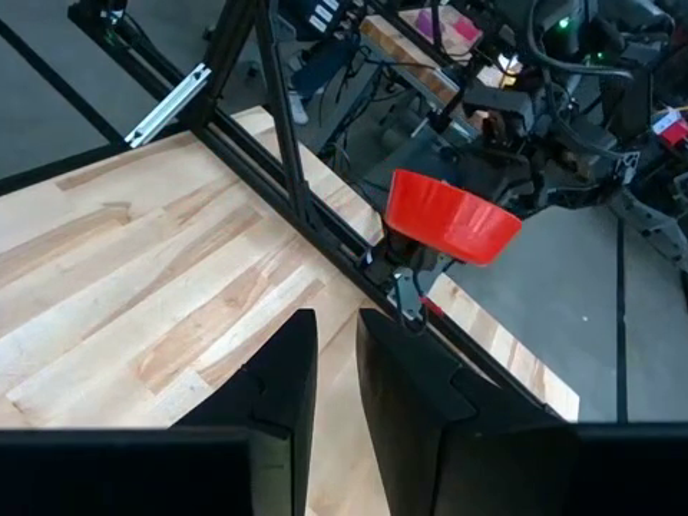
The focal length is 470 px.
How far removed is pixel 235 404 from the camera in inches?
2.50

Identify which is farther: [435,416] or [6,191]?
[6,191]

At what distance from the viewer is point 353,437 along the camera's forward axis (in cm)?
53.9

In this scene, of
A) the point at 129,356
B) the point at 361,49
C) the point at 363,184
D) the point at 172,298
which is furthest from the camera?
the point at 363,184

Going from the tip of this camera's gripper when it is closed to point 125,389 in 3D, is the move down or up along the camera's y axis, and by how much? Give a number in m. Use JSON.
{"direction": "down", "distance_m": 0.108}

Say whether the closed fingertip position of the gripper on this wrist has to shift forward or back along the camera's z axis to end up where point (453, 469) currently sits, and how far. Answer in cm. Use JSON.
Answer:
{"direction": "back", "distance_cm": 5.3}

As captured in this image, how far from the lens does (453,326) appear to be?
72.8cm

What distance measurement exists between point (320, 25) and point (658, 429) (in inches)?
73.48

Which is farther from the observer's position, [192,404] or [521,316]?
[521,316]

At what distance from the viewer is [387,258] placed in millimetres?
676

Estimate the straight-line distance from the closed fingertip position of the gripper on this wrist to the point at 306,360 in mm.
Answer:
31

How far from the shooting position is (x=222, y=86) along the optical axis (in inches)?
26.10

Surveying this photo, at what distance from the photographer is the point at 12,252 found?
1.451ft

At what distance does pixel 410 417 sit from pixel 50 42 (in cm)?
239.9

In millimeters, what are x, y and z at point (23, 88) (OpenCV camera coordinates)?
(-1217, -647, 1653)

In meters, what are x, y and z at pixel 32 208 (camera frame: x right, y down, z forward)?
(-0.343, -0.054, 0.482)

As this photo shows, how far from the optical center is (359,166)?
2.383 m

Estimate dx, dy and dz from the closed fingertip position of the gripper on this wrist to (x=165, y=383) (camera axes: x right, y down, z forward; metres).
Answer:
(-0.180, 0.108, 0.344)

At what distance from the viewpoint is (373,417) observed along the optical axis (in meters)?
0.091

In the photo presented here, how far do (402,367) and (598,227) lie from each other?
439.0 centimetres

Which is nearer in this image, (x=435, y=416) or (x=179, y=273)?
(x=435, y=416)

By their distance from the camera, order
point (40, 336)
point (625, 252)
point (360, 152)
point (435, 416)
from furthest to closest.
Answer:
point (625, 252)
point (360, 152)
point (40, 336)
point (435, 416)

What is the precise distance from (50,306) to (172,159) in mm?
288

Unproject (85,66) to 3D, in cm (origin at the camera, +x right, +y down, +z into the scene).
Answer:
(-111.0, -82.3, 189.4)

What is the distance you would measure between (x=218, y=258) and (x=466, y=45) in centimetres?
148.5

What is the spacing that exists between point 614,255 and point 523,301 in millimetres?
1560

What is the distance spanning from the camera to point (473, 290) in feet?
8.130
